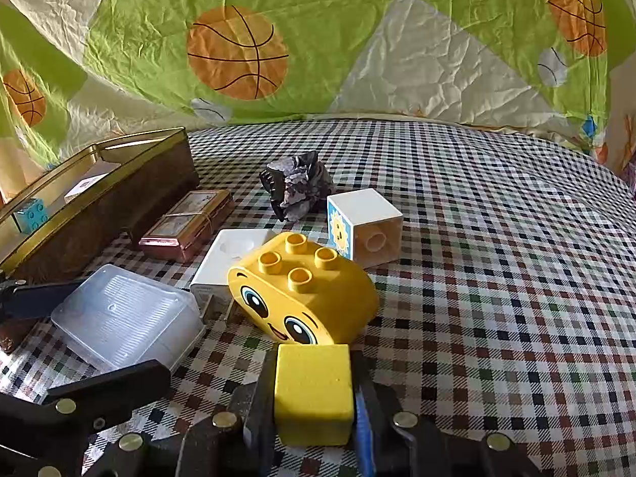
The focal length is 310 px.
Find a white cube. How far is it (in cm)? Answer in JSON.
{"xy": [364, 224], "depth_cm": 15.8}
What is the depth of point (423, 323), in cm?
14.4
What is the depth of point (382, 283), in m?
0.167
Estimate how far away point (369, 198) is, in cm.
17.8
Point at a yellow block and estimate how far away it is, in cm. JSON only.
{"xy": [314, 409], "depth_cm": 8.8}
